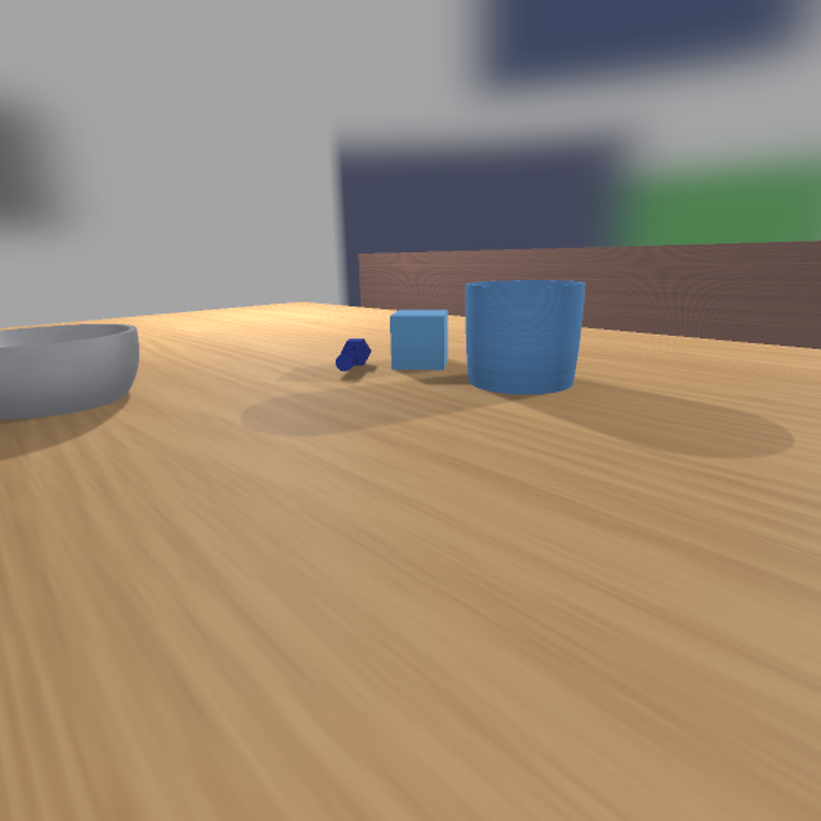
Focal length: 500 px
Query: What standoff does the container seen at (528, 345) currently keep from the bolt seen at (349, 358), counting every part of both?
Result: Approximately 10 centimetres
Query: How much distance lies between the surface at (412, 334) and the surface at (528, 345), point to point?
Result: Approximately 13 centimetres
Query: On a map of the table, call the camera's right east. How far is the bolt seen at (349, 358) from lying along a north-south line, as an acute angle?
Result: Approximately 7°
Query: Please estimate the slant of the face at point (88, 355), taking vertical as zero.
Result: Approximately 4°
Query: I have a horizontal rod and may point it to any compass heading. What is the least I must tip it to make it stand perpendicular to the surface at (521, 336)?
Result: Approximately 2°
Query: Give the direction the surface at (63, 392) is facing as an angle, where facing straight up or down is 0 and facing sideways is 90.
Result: Approximately 69°
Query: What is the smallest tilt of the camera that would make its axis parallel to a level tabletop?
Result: Approximately 17°
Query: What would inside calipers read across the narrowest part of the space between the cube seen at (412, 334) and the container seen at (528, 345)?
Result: Approximately 3 centimetres
